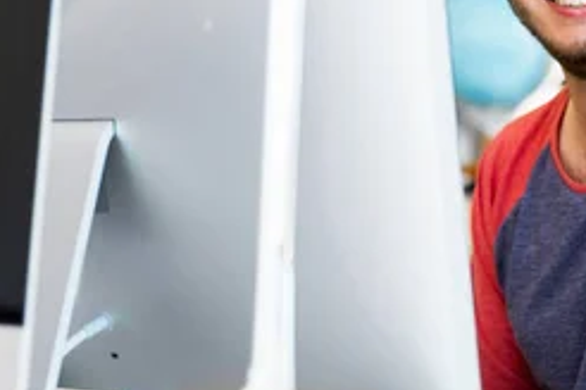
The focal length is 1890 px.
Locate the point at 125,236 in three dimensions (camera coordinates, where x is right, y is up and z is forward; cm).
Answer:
(-12, -3, 132)

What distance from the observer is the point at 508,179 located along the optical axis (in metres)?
1.96

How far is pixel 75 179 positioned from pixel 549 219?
0.71 m

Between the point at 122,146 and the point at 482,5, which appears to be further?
the point at 482,5

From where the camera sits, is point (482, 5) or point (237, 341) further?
point (482, 5)

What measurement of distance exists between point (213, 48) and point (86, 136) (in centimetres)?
11

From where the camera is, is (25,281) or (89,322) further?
(89,322)

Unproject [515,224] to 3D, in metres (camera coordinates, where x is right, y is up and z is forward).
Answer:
(0.22, -0.03, 1.89)

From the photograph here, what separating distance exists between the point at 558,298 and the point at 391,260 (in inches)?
24.7

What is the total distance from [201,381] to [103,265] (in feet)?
0.36

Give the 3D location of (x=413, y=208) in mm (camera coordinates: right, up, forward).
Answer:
(76, -8, 1189)

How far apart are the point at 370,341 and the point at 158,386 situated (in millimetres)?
200

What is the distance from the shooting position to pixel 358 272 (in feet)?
3.99

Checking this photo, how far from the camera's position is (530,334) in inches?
72.0

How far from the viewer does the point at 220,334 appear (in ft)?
4.25

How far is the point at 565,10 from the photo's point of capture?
5.96 feet

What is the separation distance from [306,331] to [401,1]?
0.23m

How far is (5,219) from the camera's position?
1.06 m

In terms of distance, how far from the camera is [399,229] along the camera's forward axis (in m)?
1.20

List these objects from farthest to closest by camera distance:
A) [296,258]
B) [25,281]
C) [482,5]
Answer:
[482,5] → [296,258] → [25,281]

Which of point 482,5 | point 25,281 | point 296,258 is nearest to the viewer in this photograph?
point 25,281

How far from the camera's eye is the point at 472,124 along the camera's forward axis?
433 cm

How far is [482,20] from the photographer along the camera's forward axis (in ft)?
13.7
